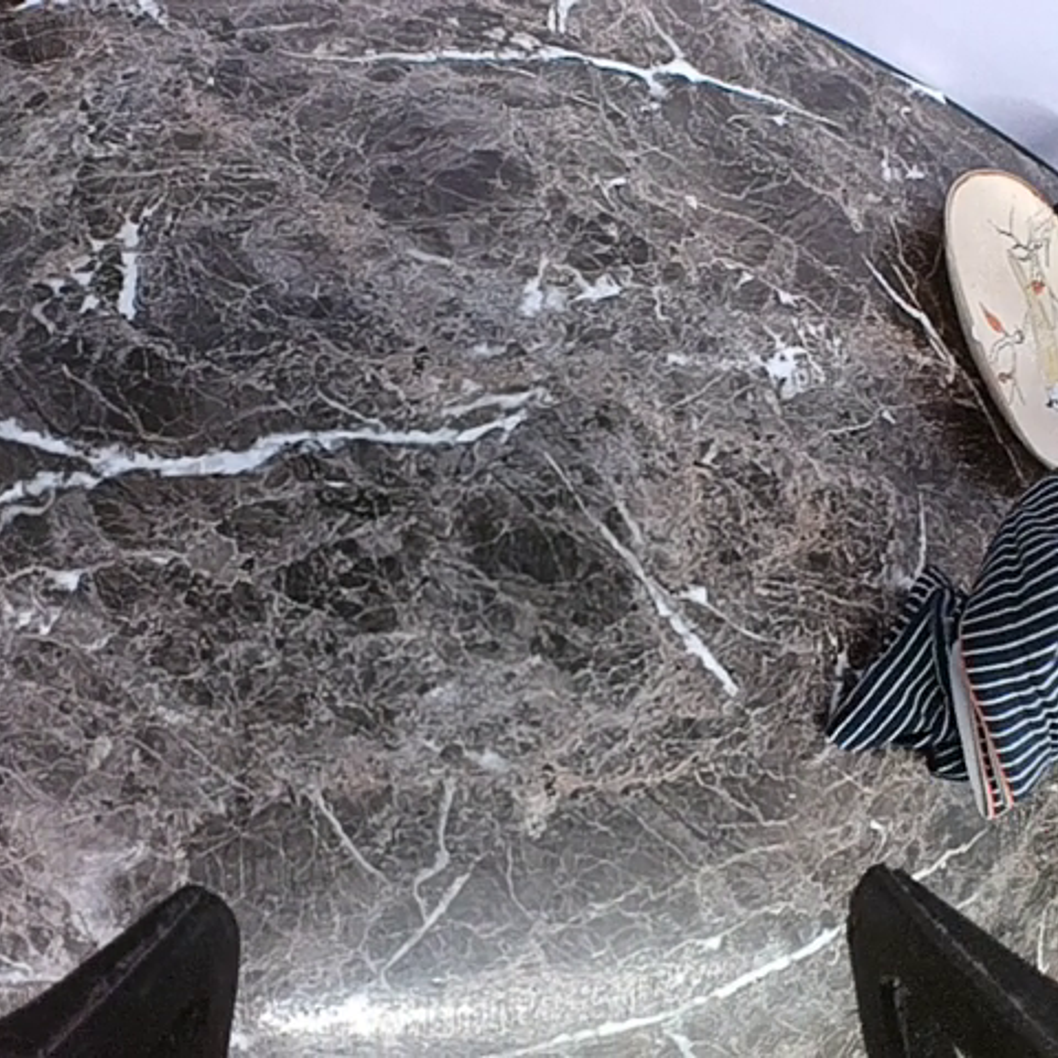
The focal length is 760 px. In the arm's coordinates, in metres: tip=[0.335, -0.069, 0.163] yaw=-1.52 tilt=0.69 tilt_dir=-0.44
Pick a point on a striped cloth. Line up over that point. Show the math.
Striped cloth: at (1043, 682)
Spot straight below the gripper: (374, 780)
Gap right in the image: about 0.218 m
Gap up in the image: about 0.022 m
Image right, in the arm's axes = (cos(yaw), sin(yaw)) = (cos(-1.52), sin(-1.52)) = (0.051, -0.999)
Image up, in the arm's axes = (-sin(yaw), cos(yaw)) = (0.999, 0.051)
Move = gap right * image right + gap up * image up = 0.218 * (0.051, -0.999) + 0.022 * (0.999, 0.051) = (0.033, -0.217) m
Target = tip + move = (0.335, -0.069) + (0.033, -0.217) = (0.368, -0.286) m
Distance to move = sqrt(0.033^2 + (-0.217)^2) = 0.219 m
Lined up to begin with (within 0.02 m)? 0.219 >= 0.02, so no
